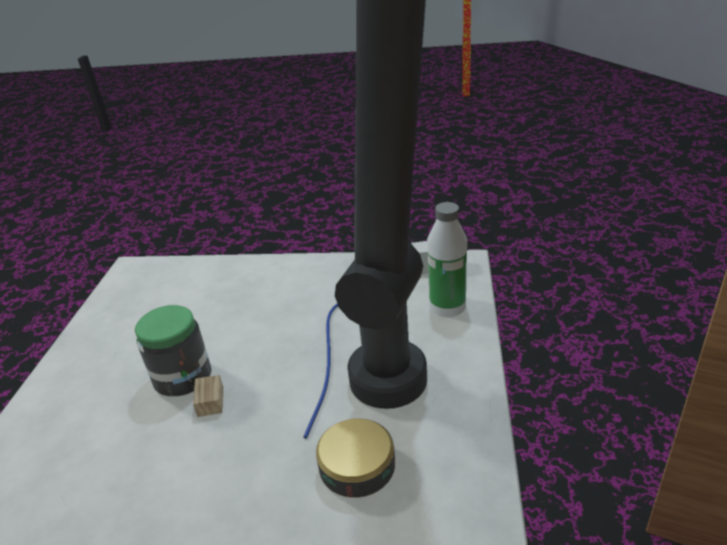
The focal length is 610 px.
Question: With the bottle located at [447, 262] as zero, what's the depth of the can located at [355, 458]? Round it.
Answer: -7 inches

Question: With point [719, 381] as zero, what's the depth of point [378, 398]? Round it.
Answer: -16 inches

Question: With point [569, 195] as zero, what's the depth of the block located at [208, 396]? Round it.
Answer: -80 inches

